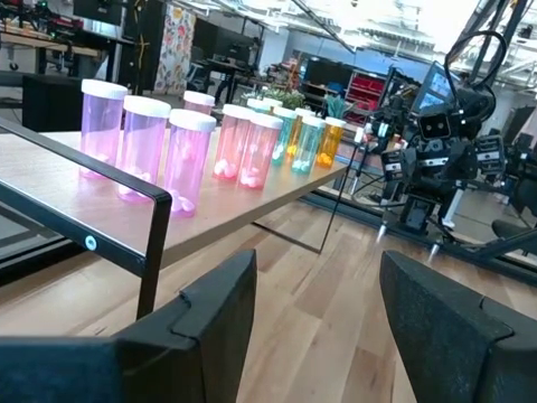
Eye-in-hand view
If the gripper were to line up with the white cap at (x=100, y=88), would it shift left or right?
left
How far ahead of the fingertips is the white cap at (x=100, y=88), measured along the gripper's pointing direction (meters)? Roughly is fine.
0.14 meters
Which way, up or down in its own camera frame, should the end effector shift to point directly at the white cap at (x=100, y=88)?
up
